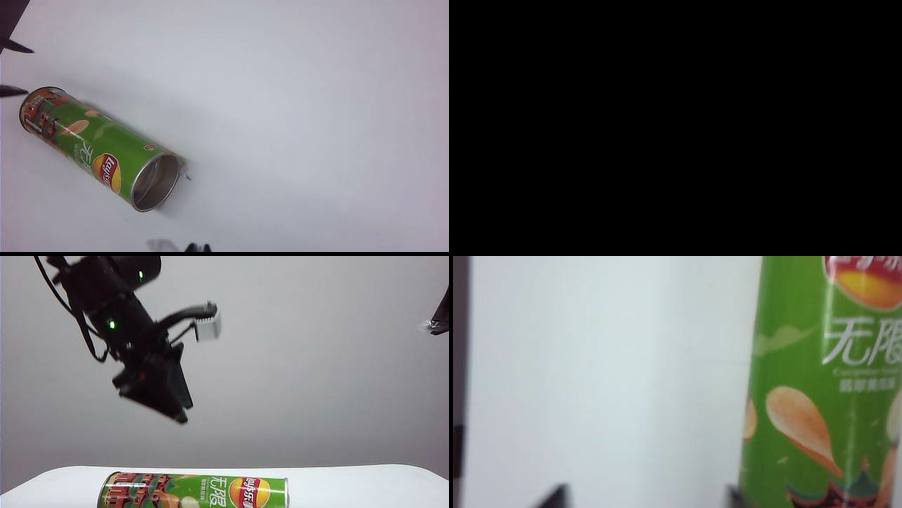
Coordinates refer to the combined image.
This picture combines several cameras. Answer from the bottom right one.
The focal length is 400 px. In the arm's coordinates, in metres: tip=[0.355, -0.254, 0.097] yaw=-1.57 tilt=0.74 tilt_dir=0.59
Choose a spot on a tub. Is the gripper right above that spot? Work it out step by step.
Tub: pixel (839, 349)
Going straight down, the gripper lands at: (741, 451)
Offset right in the picture ≈ 0.038 m
Offset up in the picture ≈ 0.040 m
Picture right, in the arm's axes = (cos(yaw), sin(yaw)) = (cos(-1.57), sin(-1.57)) = (0.001, -1.000)
Picture up, in the arm's axes = (-sin(yaw), cos(yaw)) = (1.000, 0.001)
Move = offset right · picture right + offset up · picture up = 0.038 · (0.001, -1.000) + 0.040 · (1.000, 0.001) = (0.040, -0.038) m
Target = tip + move = (0.355, -0.254) + (0.040, -0.038) = (0.395, -0.292) m
Distance to move = √(0.040² + (-0.038)²) = 0.055 m
Lined up (within 0.02 m)? 0.055 ≥ 0.02, so no
